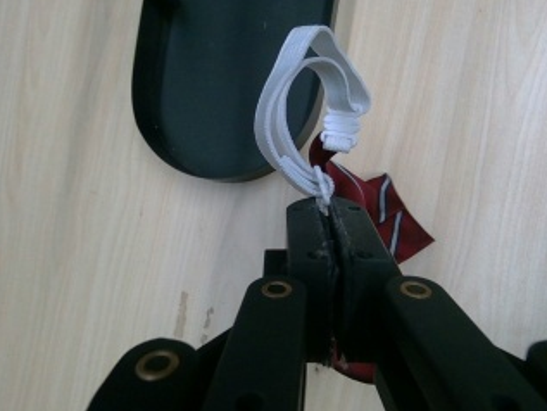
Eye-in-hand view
Which sits in front relative to the camera, the spot at pixel (480, 120) or the spot at pixel (40, 368)?

the spot at pixel (480, 120)

Which of the spot at pixel (100, 199) and the spot at pixel (532, 57) is the camera farther from?

the spot at pixel (100, 199)

which is nearer, the spot at pixel (380, 202) or the spot at pixel (144, 158)

the spot at pixel (380, 202)

Checking: how far is the spot at pixel (383, 166) from my camera right now, in inches?

11.0 inches

